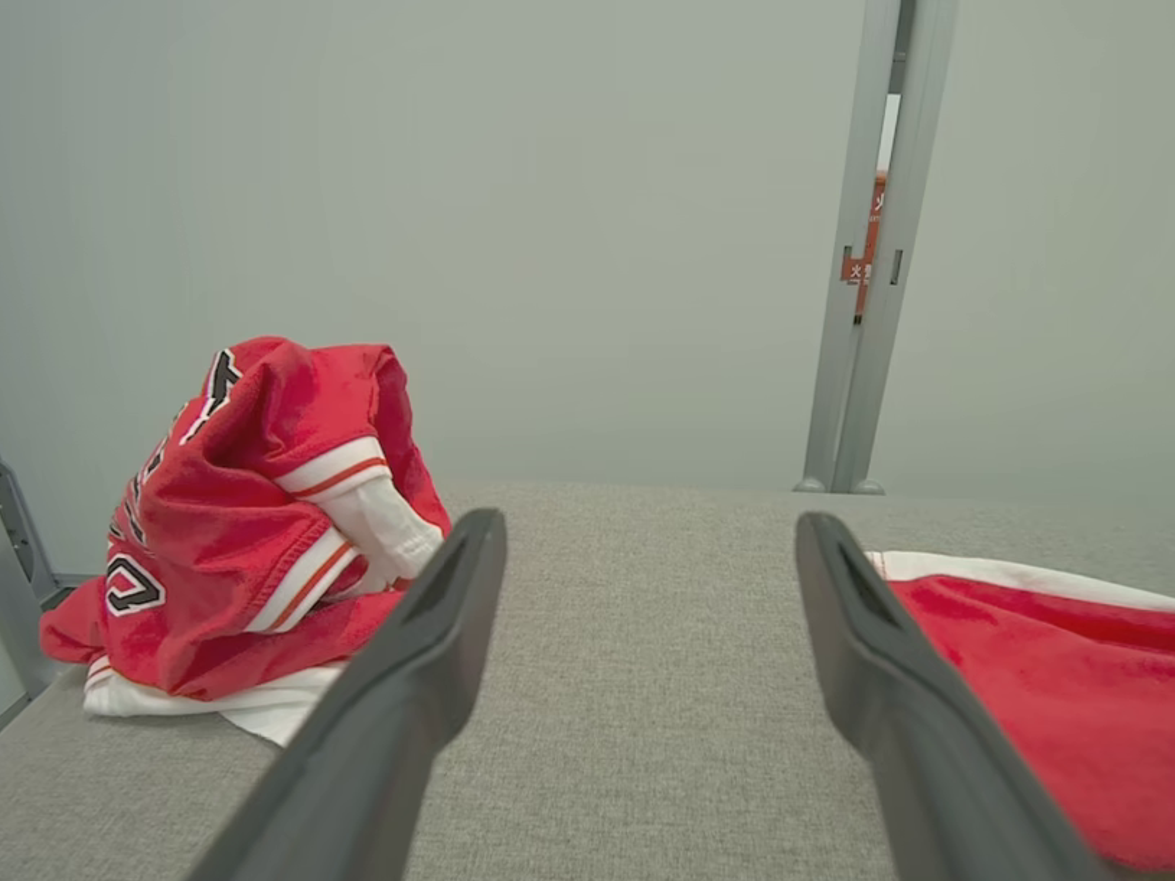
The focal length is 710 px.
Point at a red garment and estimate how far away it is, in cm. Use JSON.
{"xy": [234, 557], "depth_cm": 26.8}
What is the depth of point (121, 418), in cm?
80.7
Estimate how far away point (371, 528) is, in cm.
30.8
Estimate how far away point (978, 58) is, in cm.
63.7
